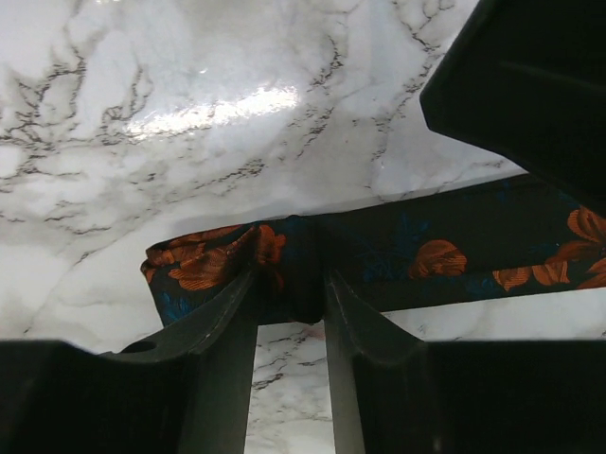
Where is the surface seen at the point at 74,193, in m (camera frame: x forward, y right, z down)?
(0.162, -0.102, -0.017)

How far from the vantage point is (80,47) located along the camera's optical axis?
14.7 cm

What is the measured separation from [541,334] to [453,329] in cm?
4.0

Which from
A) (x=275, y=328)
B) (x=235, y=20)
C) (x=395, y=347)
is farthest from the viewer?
(x=275, y=328)

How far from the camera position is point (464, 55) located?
0.260 feet

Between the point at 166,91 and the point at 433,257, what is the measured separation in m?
0.129

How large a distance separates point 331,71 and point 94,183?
0.112 meters

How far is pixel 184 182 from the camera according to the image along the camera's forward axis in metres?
0.159

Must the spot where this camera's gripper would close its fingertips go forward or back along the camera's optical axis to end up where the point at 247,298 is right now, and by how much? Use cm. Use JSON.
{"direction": "back", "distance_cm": 2.7}

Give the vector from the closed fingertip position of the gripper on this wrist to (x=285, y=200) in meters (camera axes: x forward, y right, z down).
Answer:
(0.009, -0.002, -0.032)

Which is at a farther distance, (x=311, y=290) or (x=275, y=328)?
(x=275, y=328)

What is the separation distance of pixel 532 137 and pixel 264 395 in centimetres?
16.1

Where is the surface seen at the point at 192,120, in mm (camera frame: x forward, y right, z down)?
(152, -46, -46)

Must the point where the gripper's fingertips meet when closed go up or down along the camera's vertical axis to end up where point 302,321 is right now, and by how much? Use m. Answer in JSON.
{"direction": "down", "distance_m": 0.019}

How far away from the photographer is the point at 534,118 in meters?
0.076

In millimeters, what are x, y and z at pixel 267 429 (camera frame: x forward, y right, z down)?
(188, -19, 102)

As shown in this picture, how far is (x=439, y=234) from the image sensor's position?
15.3cm

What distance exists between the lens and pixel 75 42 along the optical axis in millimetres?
147

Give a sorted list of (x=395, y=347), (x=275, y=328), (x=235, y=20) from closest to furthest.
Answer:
(x=395, y=347), (x=235, y=20), (x=275, y=328)

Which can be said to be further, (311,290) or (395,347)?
(311,290)

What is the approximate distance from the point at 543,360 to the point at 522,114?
63mm

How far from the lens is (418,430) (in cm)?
3.9

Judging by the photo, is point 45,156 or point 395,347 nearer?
point 395,347

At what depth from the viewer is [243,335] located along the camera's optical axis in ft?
0.376

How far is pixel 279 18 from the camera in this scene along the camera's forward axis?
0.141 meters

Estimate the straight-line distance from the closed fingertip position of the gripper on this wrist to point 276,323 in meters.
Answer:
0.029

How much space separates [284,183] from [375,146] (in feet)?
0.133
